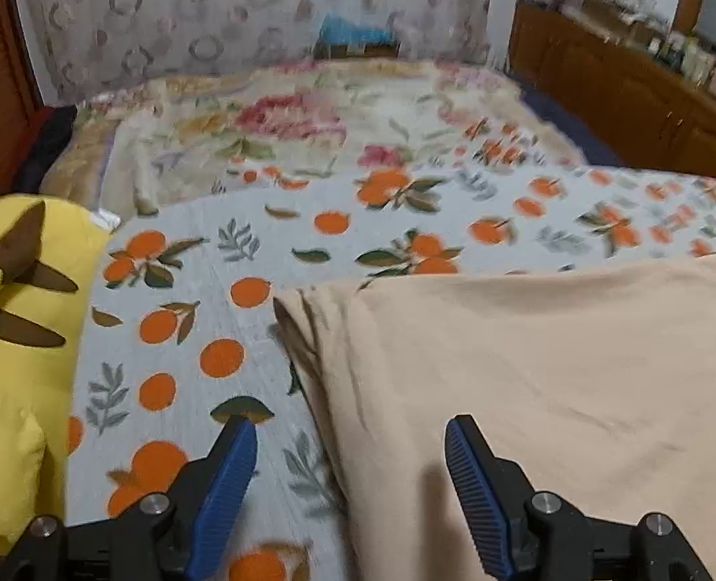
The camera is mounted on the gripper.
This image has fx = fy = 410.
- direct distance the cloth at (587, 381)–the bed at (251, 249): 0.19m
- depth at the cloth at (587, 381): 0.17m
- direct distance the spot at pixel (553, 33)–the spot at pixel (198, 6): 1.66m
- farther target (the spot at pixel (553, 33), the bed at (251, 249)): the spot at pixel (553, 33)
- measured depth of the spot at pixel (357, 370): 0.16m
- distance between the spot at pixel (357, 370) and the spot at pixel (183, 53): 1.95m
- distance camera to the spot at pixel (132, 83): 1.54m
